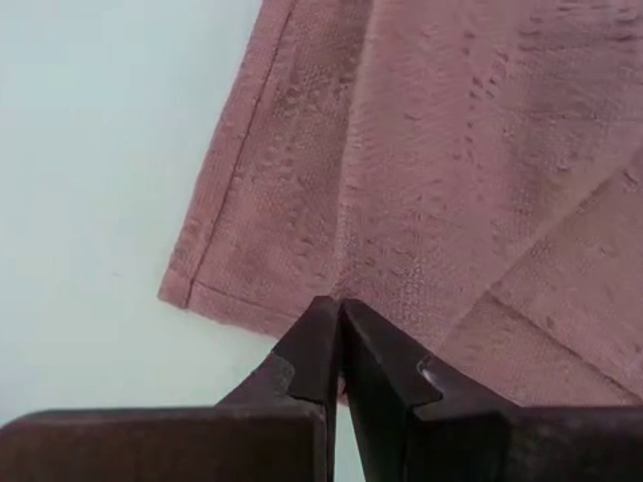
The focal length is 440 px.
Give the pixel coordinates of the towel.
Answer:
(482, 174)

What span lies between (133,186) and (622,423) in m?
0.213

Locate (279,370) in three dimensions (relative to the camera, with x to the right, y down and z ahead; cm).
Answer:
(-0.7, 2.1, 6.9)

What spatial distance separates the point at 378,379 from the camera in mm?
72

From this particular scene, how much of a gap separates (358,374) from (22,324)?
0.669 ft

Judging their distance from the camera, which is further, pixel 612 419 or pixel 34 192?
pixel 34 192

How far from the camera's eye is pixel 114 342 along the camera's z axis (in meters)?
0.208

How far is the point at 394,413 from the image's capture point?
0.213ft

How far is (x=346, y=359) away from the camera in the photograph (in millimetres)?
93

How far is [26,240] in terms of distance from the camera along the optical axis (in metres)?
0.211

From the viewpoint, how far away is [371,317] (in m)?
0.093

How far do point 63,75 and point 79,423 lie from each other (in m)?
0.228

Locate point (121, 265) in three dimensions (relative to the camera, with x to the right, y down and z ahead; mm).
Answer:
(-99, 12, 209)

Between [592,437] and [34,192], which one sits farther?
[34,192]

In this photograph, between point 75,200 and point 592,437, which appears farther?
point 75,200

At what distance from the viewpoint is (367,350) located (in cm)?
7.8

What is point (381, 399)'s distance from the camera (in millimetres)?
71

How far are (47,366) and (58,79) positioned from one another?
14.4cm
